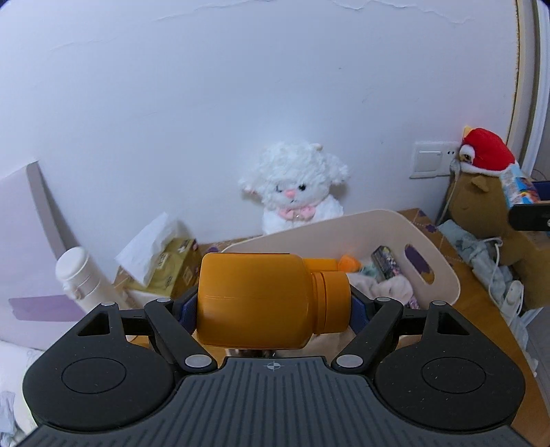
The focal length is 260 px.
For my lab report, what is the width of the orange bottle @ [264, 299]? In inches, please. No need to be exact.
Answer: 2 inches
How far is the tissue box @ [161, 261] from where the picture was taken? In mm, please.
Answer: 409 millimeters
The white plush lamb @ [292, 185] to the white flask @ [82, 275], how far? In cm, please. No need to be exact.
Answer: 32 centimeters
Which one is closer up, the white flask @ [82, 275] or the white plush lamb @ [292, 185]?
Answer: The white flask
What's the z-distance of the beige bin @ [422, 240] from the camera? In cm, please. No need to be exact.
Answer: 33 centimeters
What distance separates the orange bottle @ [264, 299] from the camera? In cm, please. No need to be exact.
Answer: 11 centimeters
